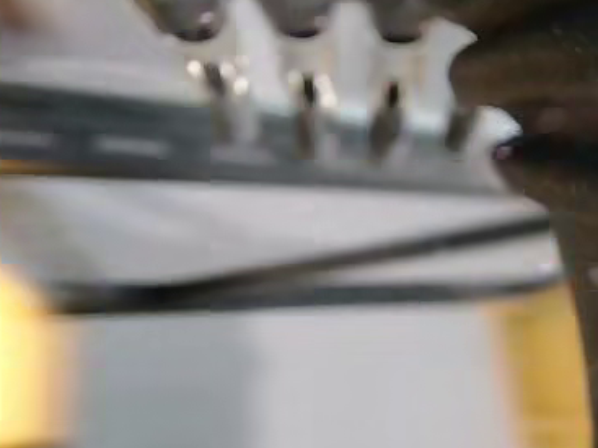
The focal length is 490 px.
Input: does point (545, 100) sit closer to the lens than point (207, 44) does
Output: Yes.
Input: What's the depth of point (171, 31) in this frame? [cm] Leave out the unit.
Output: 11.5
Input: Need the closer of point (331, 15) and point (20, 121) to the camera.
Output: point (331, 15)
